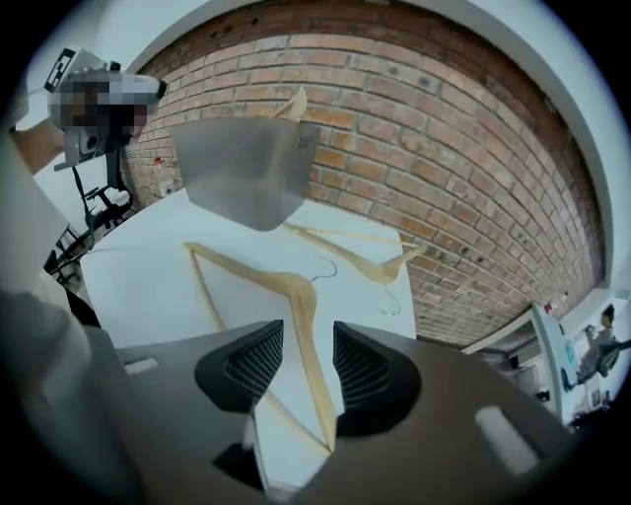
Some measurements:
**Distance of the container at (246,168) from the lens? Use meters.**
0.238 m

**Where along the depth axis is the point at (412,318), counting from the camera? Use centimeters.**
24.4 cm

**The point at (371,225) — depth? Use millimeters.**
465 mm

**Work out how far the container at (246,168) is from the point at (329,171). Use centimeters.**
27.8 cm

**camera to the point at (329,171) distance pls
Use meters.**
0.434 m

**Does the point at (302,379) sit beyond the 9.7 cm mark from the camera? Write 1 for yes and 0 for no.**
1

